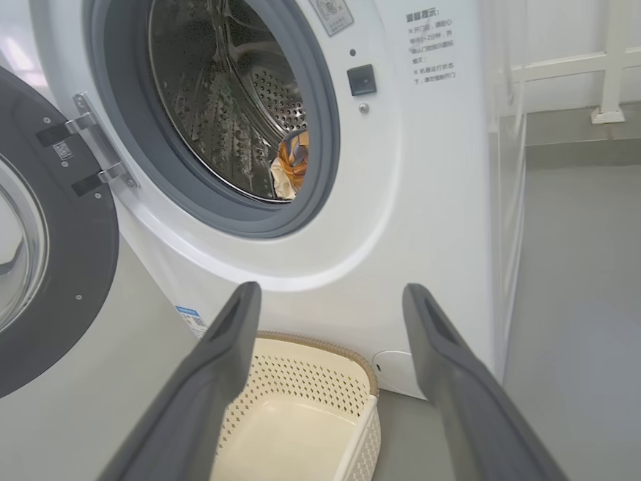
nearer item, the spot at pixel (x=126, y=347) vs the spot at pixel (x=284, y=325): the spot at pixel (x=284, y=325)
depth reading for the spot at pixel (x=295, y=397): 0.59 m
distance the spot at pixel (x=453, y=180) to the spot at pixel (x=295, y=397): 0.46 m
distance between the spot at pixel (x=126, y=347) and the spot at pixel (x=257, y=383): 0.45 m
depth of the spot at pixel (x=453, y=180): 0.30 m
